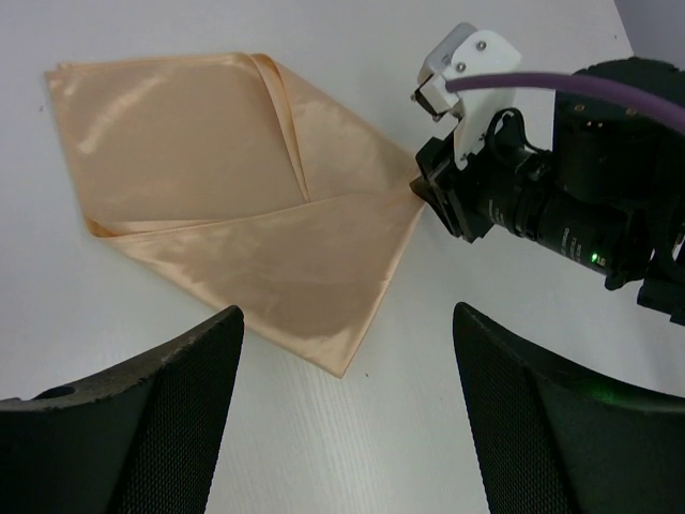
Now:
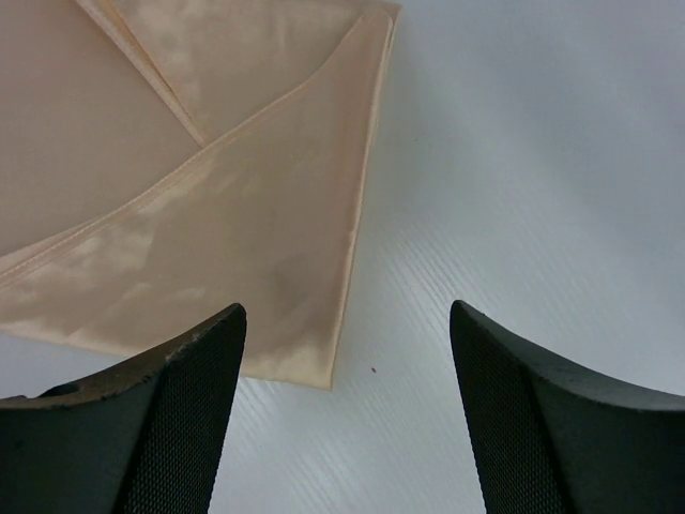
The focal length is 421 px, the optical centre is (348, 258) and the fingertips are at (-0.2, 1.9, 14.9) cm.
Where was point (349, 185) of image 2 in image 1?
[387, 255]
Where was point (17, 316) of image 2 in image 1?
[168, 259]
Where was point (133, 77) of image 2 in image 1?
[281, 149]
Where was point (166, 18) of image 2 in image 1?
[313, 127]
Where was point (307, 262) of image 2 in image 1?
[352, 289]
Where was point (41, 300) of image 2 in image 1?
[185, 254]
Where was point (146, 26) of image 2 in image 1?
[301, 126]
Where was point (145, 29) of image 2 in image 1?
[300, 128]
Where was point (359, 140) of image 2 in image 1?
[397, 233]
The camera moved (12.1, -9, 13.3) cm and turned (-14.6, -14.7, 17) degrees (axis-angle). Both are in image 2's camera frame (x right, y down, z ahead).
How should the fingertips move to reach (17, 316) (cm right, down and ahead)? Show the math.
In image 1: (168, 259)
Lens distortion: small
With the camera's turn undone = (168, 259) rotated by (14.6, 14.7, -17) degrees = (275, 189)
Shift in x = 275 − 17 = 258 px
Pixels from centre = 275 − 348 = -73 px
Depth = (focal length × move right − pixels from centre × move ahead) ÷ shift = (421 × 12.1 − (-73) × 13.3) ÷ 258 = (5094.1 − (-970.9)) ÷ 258 = 6065 ÷ 258 = 23.5 cm
Right of the camera ≈ -18.8 cm
Down from the camera ≈ 3.3 cm
Offset = (right, down, depth) − fingertips = (-18.8, 3.3, 23.5) − (-0.2, 1.9, 14.9) = (-18.6, 1.4, 8.6) cm
Between the fingers? no
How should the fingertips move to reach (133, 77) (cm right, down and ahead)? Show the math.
In image 1: (281, 149)
Lens distortion: small
With the camera's turn undone = (281, 149) rotated by (14.6, 14.7, -17) degrees = (339, 39)
Shift in x = 339 − 133 = 206 px
Pixels from centre = 339 − 348 = -9 px
Depth = (focal length × move right − pixels from centre × move ahead) ÷ shift = (421 × 12.1 − (-9) × 13.3) ÷ 206 = (5094.1 − (-119.7)) ÷ 206 = 5213.8 ÷ 206 = 25.3 cm
Right of the camera ≈ -13.1 cm
Down from the camera ≈ -11.0 cm
Offset = (right, down, depth) − fingertips = (-13.1, -11.0, 25.3) − (-0.2, 1.9, 14.9) = (-12.9, -12.9, 10.4) cm
Between the fingers? no
